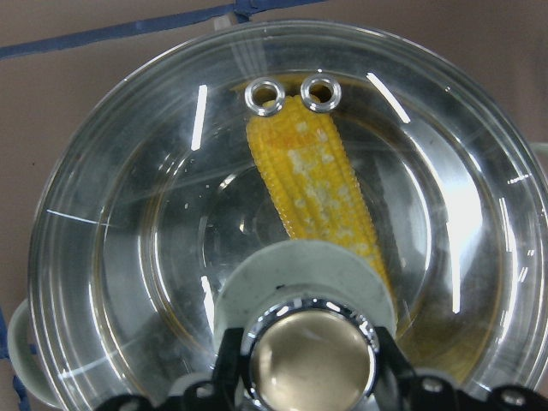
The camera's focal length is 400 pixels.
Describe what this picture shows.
A clear glass lid with a round metal-topped knob covers a pot with a yellow ear of corn inside, on a brown surface with blue tape.
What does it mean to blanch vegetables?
Boil briefly, then cool in ice water
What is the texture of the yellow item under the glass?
Bumpy rows of kernels
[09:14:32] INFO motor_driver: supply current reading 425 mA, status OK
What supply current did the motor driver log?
The motor driver logged a supply current of 425 mA.
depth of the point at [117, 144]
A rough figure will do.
About 18 centimetres.
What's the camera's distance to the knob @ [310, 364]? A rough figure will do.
The knob @ [310, 364] sits about 13 centimetres away.
